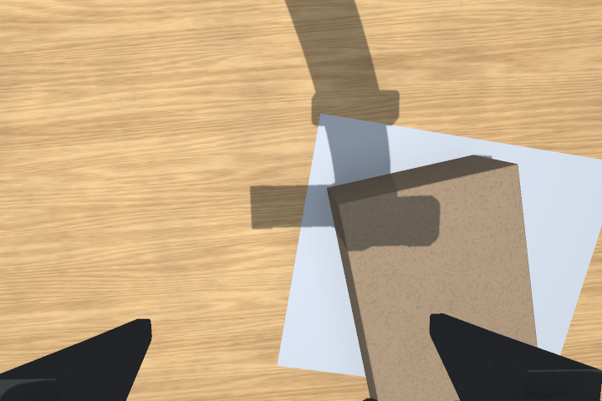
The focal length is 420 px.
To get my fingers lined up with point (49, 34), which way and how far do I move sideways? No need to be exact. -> left by 21 cm
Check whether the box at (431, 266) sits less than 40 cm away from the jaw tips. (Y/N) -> Y
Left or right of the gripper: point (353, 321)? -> right
